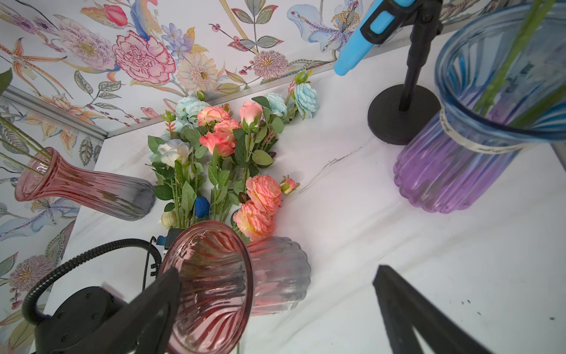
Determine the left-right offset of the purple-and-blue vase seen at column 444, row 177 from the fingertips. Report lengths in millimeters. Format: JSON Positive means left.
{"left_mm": -198}

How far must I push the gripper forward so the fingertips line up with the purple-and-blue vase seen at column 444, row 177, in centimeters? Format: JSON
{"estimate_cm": 14.4}

